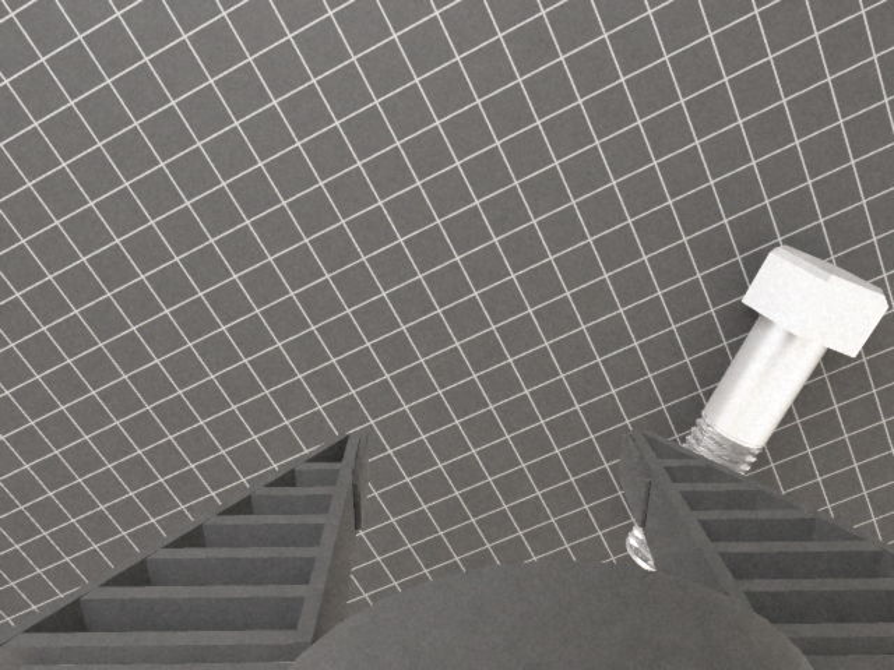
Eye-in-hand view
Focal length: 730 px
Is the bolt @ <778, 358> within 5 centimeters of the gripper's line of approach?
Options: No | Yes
No
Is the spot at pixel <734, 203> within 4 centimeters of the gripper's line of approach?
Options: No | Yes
No
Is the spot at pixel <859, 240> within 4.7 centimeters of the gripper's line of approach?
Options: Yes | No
No
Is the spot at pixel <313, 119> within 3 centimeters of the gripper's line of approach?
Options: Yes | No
No
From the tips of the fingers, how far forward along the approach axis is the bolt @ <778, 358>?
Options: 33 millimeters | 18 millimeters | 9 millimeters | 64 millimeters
64 millimeters
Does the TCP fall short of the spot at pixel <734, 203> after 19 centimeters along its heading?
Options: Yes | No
No
